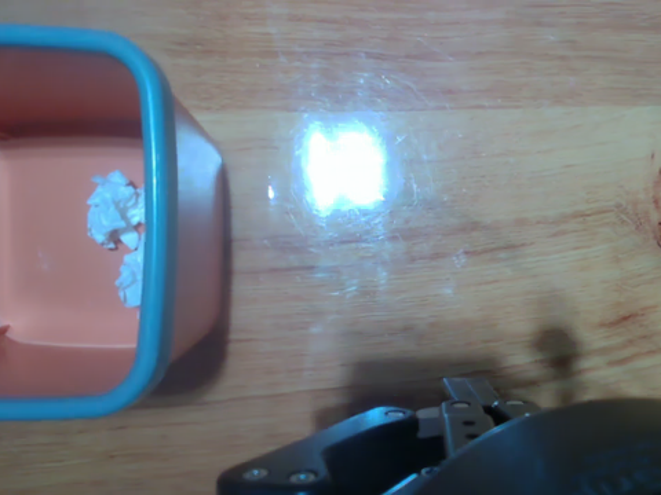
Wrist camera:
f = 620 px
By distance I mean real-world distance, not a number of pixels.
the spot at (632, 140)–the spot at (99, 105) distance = 32 centimetres
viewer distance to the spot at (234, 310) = 40 centimetres
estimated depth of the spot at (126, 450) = 40 centimetres
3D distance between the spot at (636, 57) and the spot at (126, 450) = 41 centimetres
